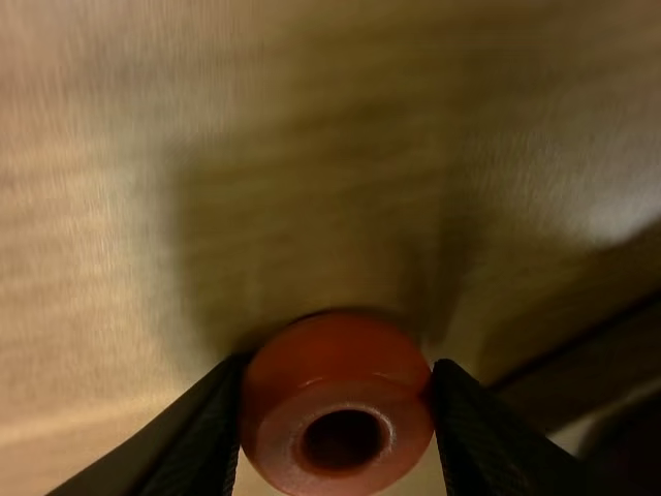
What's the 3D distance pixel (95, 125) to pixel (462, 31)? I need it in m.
0.06 m
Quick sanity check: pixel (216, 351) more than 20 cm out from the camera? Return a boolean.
False
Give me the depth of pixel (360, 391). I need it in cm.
7 cm
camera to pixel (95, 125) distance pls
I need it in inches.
3 in
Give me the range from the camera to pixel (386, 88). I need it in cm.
7 cm
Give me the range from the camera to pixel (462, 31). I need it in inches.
3 in
